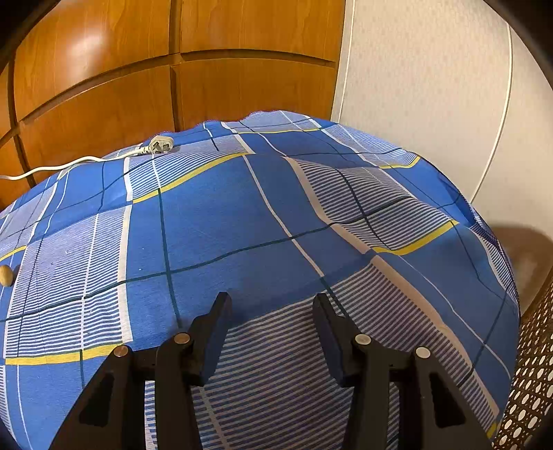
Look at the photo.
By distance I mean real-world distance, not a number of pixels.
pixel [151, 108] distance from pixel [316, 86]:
38.9cm
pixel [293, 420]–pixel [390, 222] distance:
17.9cm
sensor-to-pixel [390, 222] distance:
17.9cm
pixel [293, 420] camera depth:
7.6cm
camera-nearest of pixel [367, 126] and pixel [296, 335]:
pixel [296, 335]
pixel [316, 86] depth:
42.1cm
